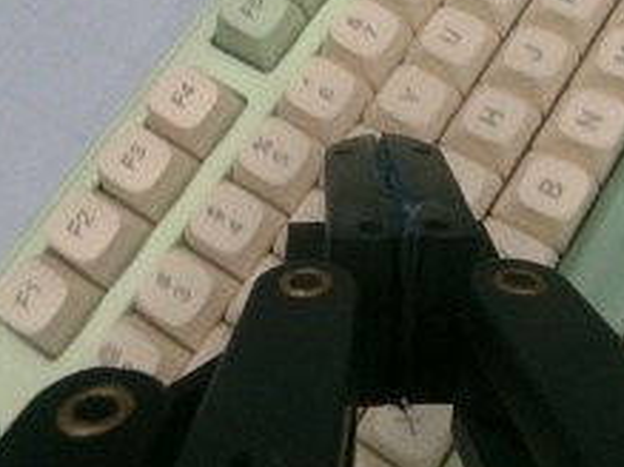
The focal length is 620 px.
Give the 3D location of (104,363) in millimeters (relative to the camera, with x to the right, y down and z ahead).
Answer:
(-44, 27, 133)

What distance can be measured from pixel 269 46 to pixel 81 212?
60 mm

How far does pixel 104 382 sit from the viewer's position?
0.066 meters

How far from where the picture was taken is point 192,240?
0.457ft

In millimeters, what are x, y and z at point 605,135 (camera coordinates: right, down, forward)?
(64, -21, 131)

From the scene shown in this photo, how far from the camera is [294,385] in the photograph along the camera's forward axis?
62mm

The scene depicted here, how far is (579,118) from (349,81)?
5.3cm

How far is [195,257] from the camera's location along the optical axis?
0.139m

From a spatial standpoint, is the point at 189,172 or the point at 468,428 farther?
the point at 189,172

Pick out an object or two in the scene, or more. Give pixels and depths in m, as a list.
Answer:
- keyboard (537, 44): 0.141 m

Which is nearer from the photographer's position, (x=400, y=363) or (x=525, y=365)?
(x=525, y=365)

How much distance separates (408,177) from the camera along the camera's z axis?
0.100 meters

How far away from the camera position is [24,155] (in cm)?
20.2

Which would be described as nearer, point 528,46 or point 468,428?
point 468,428

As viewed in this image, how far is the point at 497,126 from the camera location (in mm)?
136

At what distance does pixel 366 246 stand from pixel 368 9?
8.5 cm

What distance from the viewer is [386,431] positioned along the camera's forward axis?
0.120 metres

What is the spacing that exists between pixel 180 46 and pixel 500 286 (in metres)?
0.119
